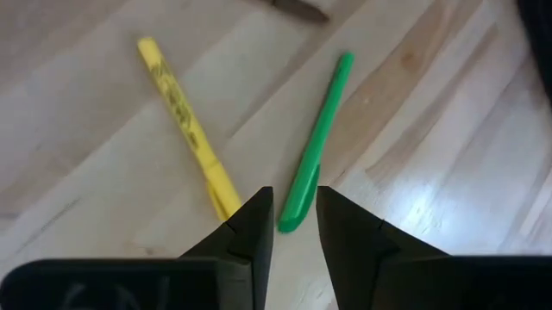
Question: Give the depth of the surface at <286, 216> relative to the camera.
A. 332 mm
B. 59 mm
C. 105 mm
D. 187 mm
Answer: D

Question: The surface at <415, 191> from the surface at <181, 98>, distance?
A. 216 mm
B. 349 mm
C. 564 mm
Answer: A

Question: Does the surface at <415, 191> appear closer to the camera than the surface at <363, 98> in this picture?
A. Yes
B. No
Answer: B

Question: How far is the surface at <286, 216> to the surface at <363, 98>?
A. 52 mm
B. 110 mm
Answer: B

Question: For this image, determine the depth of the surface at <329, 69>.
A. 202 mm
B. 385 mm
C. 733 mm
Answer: A

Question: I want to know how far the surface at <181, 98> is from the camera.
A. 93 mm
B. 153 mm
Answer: B

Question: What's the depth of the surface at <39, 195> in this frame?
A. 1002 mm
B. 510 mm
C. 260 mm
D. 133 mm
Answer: D

